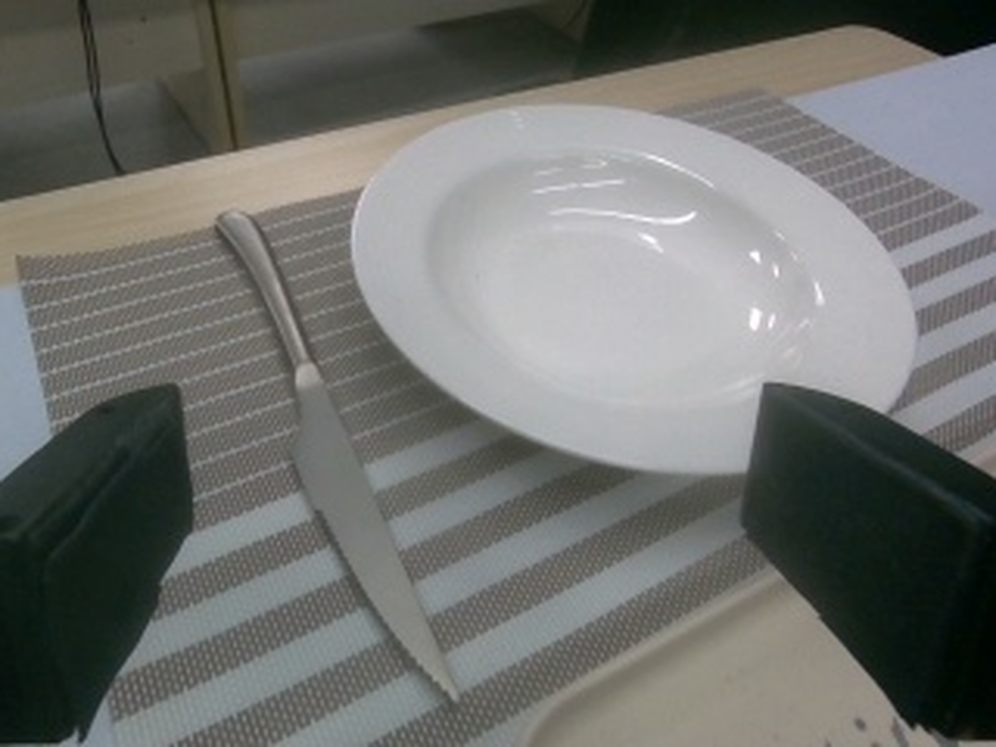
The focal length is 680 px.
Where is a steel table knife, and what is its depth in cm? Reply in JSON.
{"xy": [337, 474], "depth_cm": 22.6}
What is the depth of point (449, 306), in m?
0.254
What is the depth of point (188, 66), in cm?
126.5
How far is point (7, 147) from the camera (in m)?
1.522
